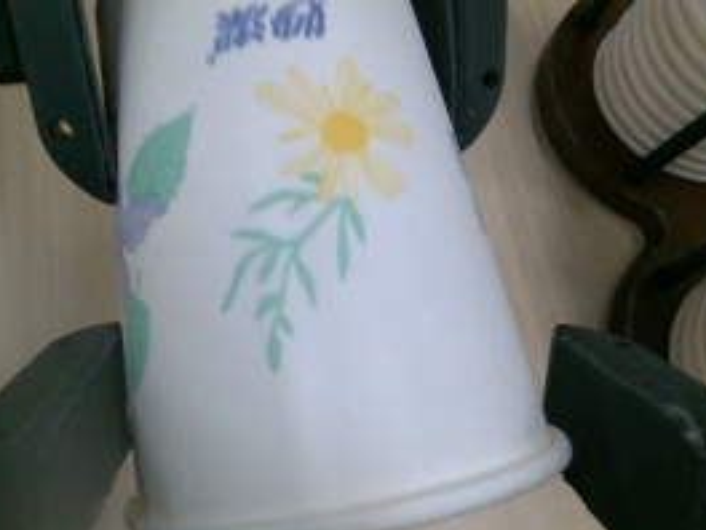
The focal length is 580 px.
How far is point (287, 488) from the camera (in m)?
0.063
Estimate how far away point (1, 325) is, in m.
0.185
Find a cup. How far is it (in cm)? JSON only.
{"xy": [319, 269], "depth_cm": 6.6}
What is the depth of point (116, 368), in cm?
8.3
